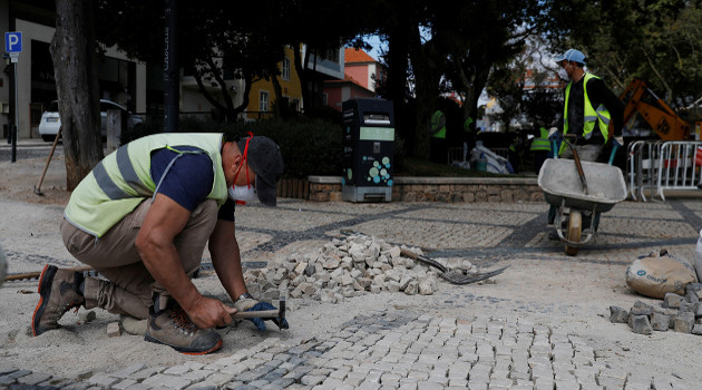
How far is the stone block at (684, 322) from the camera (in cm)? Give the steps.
Edges: (674, 322), (694, 322)
Physical size: about 11.9 cm
Size in the image = 694 - 674 = 20 px
Focal length: about 620 px
Depth = focal length * physical size / size in the image = 620 * 11.9 / 20 = 368.9 cm
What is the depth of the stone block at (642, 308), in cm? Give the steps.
Edges: (630, 308), (652, 308)
Physical size: about 13.2 cm
Size in the image = 652 - 630 = 22 px
Depth = focal length * physical size / size in the image = 620 * 13.2 / 22 = 372.0 cm
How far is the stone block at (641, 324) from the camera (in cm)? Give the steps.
Edges: (631, 326), (651, 326)
Physical size: about 11.7 cm
Size in the image = 651 - 631 = 20 px
Depth = focal length * physical size / size in the image = 620 * 11.7 / 20 = 362.7 cm
